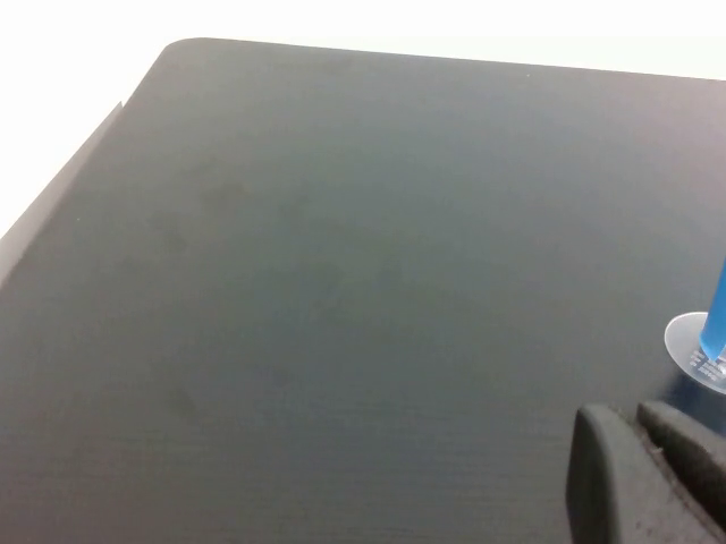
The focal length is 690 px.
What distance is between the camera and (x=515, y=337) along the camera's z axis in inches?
11.97

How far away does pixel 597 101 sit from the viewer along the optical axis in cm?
53.9

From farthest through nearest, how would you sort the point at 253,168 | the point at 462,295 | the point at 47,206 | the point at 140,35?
the point at 140,35
the point at 253,168
the point at 47,206
the point at 462,295

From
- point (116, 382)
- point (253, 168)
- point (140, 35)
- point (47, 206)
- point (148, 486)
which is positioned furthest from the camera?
point (140, 35)

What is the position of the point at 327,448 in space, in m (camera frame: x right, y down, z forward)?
(-0.014, 0.061, 0.247)

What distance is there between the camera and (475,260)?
35.0 cm

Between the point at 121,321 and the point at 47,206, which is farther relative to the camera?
the point at 47,206

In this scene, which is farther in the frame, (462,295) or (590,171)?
(590,171)

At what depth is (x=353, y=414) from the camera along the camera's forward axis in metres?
0.261

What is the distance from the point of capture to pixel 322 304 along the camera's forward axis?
0.312 metres

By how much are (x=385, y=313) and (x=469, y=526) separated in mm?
109

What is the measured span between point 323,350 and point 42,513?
0.117m

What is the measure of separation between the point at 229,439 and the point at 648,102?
0.447m

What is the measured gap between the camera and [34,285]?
1.010 ft

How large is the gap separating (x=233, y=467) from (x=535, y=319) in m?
0.153

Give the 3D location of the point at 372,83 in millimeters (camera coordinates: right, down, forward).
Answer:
(5, -151, 533)

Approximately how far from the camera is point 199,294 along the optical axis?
31.1 centimetres

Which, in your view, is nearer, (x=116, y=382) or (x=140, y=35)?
(x=116, y=382)

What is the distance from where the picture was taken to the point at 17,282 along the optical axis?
308mm

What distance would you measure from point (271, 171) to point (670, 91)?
14.11 inches

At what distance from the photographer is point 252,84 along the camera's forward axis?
0.512 meters

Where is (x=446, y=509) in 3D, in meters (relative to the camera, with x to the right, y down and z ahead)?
(0.027, 0.077, 0.231)

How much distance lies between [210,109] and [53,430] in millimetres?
281
